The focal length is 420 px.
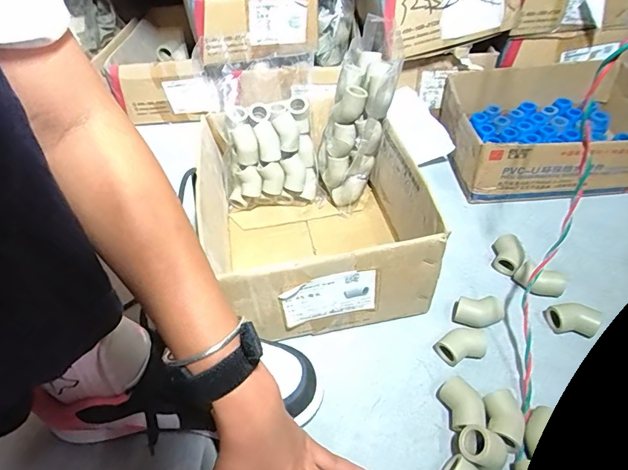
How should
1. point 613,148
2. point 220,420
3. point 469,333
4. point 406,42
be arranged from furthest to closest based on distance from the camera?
point 406,42 > point 613,148 > point 469,333 > point 220,420

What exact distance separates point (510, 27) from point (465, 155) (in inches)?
10.04

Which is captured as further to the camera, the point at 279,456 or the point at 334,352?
the point at 334,352

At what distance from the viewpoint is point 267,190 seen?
22.12 inches

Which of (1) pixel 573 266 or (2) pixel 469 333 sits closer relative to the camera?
(2) pixel 469 333

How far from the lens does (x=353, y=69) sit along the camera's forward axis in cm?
50.9

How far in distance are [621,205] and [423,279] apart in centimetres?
37.8

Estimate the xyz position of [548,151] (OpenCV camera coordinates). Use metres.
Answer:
(0.292, -0.104, 0.521)

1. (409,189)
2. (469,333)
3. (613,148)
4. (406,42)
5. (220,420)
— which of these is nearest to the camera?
(220,420)

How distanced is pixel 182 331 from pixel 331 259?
0.148 meters

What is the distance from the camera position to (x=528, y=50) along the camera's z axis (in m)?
0.714

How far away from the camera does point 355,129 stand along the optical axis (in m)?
0.509

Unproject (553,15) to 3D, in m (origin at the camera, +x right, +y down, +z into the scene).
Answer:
(0.382, -0.350, 0.667)

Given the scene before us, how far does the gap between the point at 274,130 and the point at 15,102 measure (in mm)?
380

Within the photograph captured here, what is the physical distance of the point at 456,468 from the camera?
0.334m

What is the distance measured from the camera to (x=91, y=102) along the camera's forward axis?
9.43 inches

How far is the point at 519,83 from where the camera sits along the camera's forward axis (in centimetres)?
66.7

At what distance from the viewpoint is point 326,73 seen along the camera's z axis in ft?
2.129

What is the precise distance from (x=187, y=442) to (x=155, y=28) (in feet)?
2.899

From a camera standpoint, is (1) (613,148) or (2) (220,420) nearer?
(2) (220,420)

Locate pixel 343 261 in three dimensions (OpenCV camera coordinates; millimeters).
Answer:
(26, 23, 369)

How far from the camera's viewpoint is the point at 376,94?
18.11 inches
